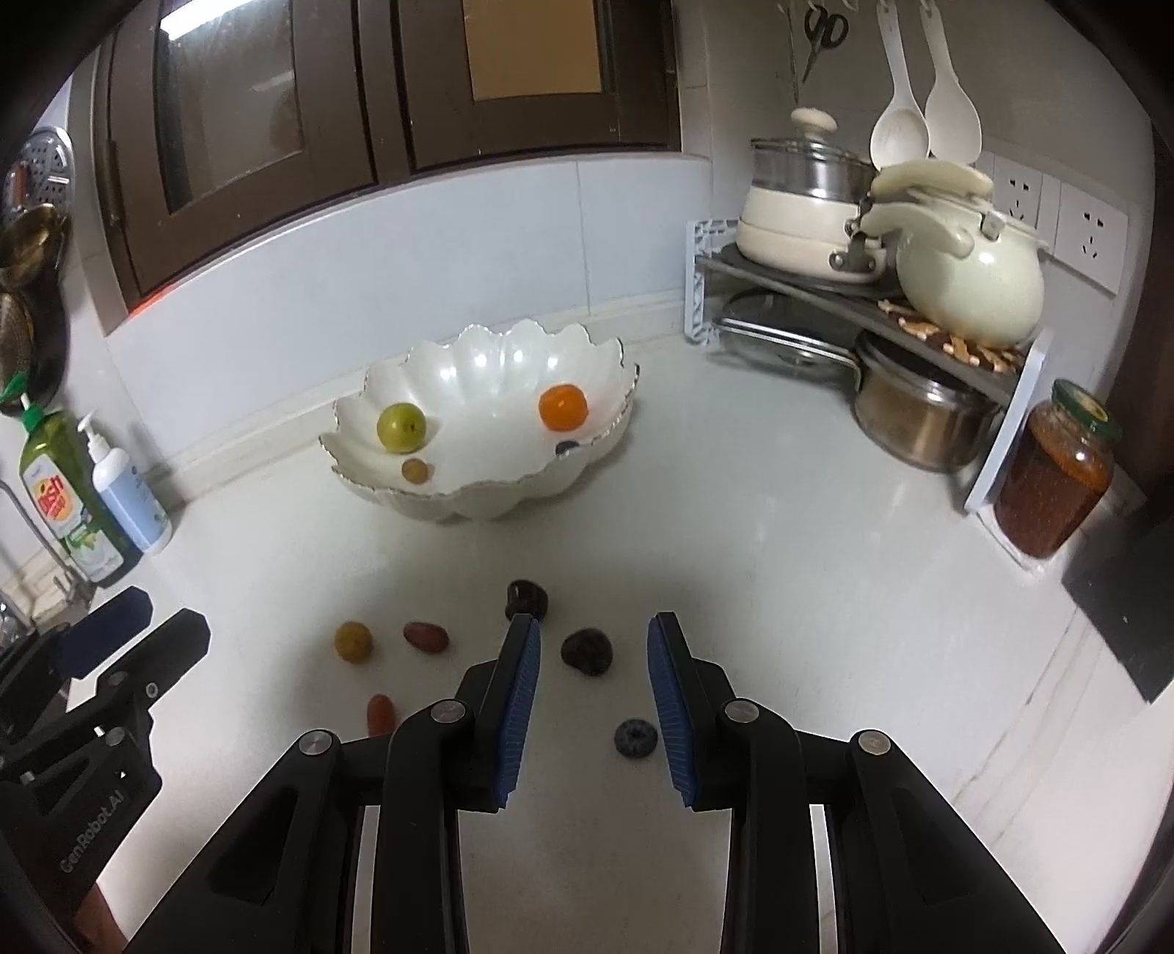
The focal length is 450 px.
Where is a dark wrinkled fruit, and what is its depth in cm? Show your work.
Position in the image: (588, 647)
Edges: (566, 637), (611, 663)
Span in pixels = √((611 - 566)² + (663 - 637)²) = 52 px
Physical span ≈ 2.9 cm
Depth = focal length × physical span / span in pixels = 450 × 2.9 / 52 = 25.1 cm
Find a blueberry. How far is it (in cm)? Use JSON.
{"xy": [637, 737], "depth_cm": 20.8}
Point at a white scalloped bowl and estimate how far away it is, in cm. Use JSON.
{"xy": [478, 385], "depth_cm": 47.2}
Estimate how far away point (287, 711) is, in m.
0.23
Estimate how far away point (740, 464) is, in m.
0.38
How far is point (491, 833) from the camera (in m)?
0.18
